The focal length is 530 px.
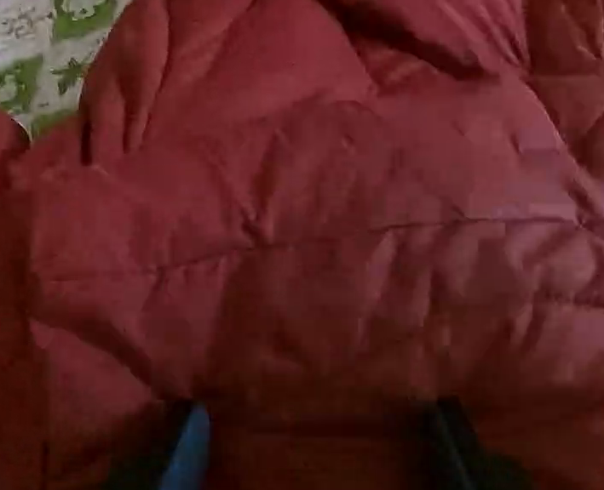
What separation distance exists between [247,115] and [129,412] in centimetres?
9.6

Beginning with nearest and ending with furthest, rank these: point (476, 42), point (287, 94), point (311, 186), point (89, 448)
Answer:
point (89, 448) < point (311, 186) < point (287, 94) < point (476, 42)

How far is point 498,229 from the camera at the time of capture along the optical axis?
0.405ft

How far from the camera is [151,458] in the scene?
0.294 ft

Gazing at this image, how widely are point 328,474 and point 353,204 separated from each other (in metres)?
0.06

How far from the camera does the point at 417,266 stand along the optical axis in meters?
0.12

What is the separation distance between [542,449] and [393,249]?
0.193 ft

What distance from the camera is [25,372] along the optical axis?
0.373 feet

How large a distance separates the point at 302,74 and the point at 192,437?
0.416 ft

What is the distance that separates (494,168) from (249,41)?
99 mm

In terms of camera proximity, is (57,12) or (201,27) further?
(57,12)

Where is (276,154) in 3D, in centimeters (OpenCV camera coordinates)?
(-0.6, -2.3, 13.1)

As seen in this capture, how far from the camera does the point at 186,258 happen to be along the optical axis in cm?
12.0

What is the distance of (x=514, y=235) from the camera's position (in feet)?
0.41

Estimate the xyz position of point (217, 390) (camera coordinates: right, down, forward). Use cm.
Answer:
(-1.9, 3.2, 11.3)

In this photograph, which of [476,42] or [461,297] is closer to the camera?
[461,297]

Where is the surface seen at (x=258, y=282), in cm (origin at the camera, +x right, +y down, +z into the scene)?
(-1.0, 0.8, 11.8)

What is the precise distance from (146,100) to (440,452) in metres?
0.13

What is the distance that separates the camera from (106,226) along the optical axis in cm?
12.0

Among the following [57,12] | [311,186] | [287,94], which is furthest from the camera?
[57,12]

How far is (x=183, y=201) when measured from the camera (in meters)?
0.12

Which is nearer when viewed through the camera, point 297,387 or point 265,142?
point 297,387

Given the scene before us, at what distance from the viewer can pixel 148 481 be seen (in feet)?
0.27
